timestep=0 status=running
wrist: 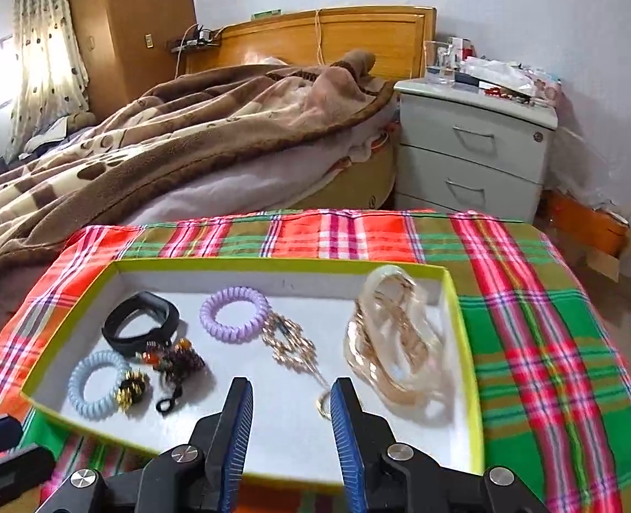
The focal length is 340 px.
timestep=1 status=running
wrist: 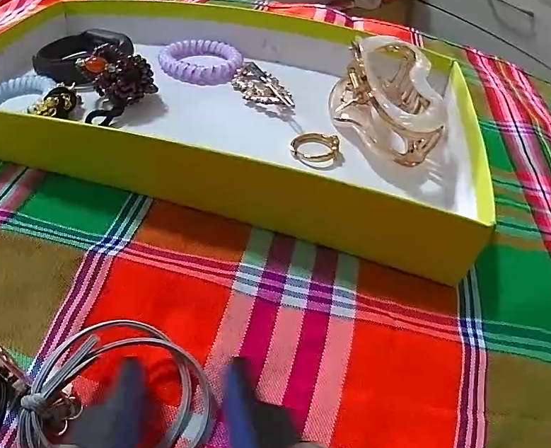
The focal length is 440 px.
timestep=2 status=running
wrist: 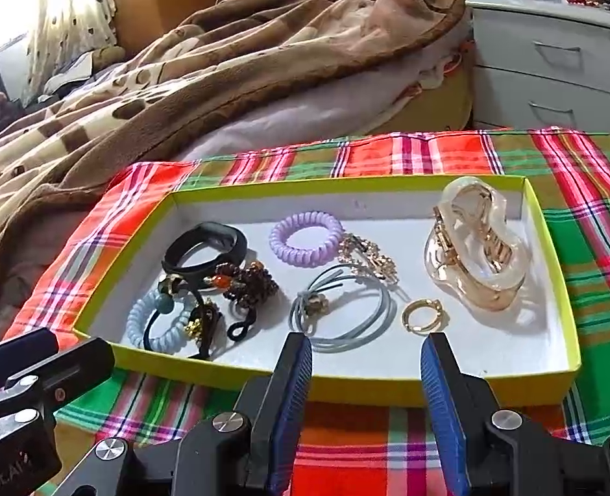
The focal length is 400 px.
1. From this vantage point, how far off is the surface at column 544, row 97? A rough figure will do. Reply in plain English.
Maybe 692 mm.
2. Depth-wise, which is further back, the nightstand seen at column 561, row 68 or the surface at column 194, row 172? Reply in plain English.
The nightstand seen at column 561, row 68 is further.
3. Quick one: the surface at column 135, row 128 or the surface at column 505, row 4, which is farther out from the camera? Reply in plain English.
The farther one is the surface at column 505, row 4.
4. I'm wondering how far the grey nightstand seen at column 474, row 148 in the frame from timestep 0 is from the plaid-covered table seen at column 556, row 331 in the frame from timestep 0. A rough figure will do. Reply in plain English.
Best guess: 623 mm.
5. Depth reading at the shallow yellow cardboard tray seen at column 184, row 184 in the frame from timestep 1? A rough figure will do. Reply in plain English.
158 mm.
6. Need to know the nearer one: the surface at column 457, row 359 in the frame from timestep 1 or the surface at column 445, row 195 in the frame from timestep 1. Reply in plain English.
That would be the surface at column 457, row 359 in the frame from timestep 1.
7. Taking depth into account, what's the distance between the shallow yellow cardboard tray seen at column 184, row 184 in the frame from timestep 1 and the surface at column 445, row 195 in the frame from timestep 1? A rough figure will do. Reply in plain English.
I'd say 119 mm.
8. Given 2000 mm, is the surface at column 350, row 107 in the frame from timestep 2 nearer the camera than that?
Yes
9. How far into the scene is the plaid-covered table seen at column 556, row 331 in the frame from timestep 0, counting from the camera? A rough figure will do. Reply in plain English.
211 mm from the camera.
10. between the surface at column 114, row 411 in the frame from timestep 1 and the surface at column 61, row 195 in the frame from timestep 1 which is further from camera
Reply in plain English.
The more distant is the surface at column 61, row 195 in the frame from timestep 1.
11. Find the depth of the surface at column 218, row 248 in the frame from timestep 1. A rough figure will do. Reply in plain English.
About 156 mm from the camera.
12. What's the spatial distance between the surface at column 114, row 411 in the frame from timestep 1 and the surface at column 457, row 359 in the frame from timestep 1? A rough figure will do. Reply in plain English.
It comes to 112 mm.
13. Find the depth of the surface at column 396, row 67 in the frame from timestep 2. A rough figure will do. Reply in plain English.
The depth is 663 mm.
